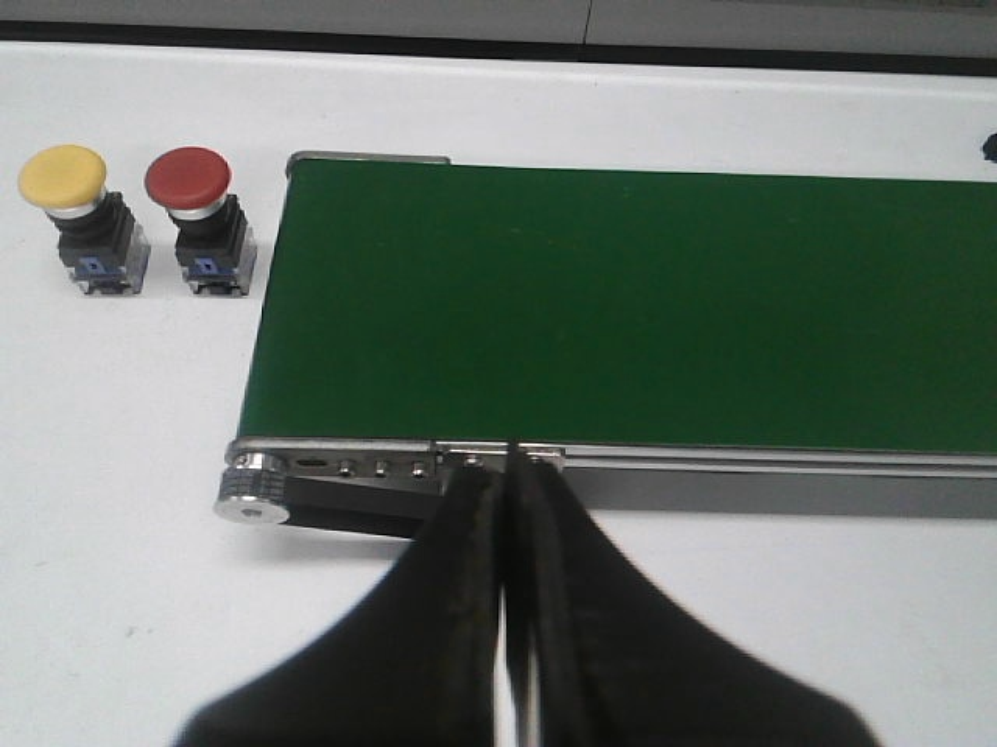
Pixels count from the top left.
(1) Would at least one of these be false in the camera view: 'the red button near <189, 178> is left of the gripper', 'the gripper is right of the red button near <189, 178>'? Format: JSON
Solution: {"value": "no"}
(2) From the point of view of a person staring straight into this camera, is the red button near <189, 178> toward their left or right? Format: JSON
Solution: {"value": "right"}
